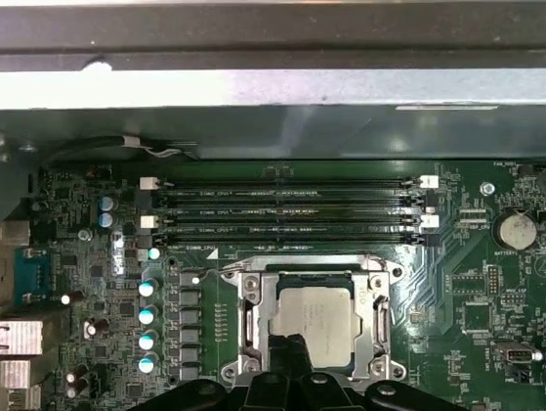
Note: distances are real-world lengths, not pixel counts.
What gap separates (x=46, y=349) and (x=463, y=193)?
0.238m

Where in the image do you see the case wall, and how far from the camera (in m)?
(263, 87), 0.070 m

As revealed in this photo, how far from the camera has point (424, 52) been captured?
7.0cm

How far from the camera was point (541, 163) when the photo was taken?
21.5 cm

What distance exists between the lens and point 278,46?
0.227 ft

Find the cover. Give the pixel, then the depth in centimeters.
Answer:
[248,303], 21.4 centimeters

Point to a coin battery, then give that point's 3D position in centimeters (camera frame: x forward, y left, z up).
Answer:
[513, 230], at (21.5, -13.3, -1.4)

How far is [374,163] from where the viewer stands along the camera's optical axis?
0.215m

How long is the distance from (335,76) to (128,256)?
180 millimetres

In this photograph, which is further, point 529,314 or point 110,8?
point 529,314

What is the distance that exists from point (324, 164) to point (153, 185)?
9.3 cm

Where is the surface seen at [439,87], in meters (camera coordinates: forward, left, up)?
(0.070, -0.030, 0.021)

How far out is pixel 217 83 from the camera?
0.070 meters

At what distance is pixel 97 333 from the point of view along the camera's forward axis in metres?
0.206

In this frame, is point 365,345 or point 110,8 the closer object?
point 110,8

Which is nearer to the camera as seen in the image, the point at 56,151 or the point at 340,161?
the point at 56,151

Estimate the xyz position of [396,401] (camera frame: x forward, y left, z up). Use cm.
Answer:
(10.5, -3.3, -5.3)

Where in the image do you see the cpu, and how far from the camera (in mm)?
[319, 314], 209 mm

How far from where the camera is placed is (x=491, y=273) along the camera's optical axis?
0.220 meters

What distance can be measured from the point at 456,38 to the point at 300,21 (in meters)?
0.028

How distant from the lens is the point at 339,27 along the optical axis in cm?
6.8
